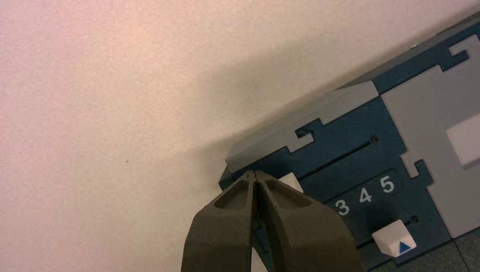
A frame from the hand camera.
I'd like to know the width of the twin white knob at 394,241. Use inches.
My estimate is 0.8 in.

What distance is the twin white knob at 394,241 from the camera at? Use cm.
I'd estimate 13.5 cm.

